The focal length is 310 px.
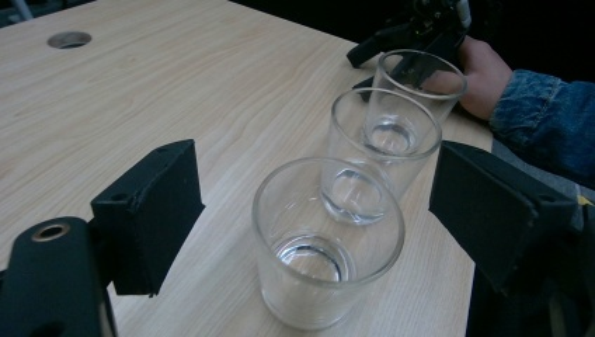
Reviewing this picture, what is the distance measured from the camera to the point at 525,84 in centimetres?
31.4

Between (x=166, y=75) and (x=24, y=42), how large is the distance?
0.19 meters

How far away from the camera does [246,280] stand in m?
0.21

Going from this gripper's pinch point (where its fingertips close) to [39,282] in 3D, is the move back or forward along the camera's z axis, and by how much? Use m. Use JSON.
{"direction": "back", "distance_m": 0.055}

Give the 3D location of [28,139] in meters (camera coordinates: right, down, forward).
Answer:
(-0.240, -0.026, 0.270)

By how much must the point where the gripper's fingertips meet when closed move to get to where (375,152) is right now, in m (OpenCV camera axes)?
(0.040, -0.005, 0.069)

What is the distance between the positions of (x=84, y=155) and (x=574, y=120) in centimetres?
46.0

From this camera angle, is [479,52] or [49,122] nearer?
[49,122]

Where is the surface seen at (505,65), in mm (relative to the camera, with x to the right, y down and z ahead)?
(228, -113, 331)

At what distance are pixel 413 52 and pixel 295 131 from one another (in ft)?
0.43

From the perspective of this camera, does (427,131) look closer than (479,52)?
Yes

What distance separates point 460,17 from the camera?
301 mm

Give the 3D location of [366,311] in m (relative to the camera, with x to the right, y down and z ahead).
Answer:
(0.046, 0.094, 0.200)

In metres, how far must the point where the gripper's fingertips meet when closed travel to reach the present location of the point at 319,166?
0.07

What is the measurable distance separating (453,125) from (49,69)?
18.18 inches

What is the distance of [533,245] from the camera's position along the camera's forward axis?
0.07 meters

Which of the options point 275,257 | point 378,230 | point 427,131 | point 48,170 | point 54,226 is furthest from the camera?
point 48,170

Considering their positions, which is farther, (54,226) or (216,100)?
(216,100)

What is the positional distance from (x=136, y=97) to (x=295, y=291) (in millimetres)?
285

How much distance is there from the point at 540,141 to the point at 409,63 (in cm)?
16.6

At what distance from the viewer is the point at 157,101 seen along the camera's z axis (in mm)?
322

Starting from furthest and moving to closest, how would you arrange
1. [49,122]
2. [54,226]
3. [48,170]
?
1. [49,122]
2. [48,170]
3. [54,226]

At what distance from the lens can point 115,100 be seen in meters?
0.32

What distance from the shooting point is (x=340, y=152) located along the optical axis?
0.634ft

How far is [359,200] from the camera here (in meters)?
0.18

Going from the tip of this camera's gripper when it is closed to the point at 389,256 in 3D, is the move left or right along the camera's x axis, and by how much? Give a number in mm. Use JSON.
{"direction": "right", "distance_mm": 36}

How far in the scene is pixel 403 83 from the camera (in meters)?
0.29
